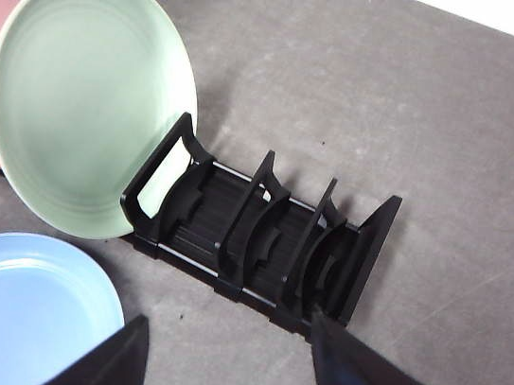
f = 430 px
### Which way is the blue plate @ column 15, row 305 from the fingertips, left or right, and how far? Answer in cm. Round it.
17 centimetres to the left.

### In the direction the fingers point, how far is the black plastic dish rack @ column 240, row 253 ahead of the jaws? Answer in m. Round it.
I'd say 0.21 metres.

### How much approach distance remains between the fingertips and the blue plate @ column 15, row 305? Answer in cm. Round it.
Something like 20 centimetres.

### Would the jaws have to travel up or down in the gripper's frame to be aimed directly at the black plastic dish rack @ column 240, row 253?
It's down.

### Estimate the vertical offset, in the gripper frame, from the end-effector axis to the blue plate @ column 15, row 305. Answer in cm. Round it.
You'd move 11 centimetres down.

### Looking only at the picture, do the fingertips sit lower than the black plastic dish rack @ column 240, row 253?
Yes.

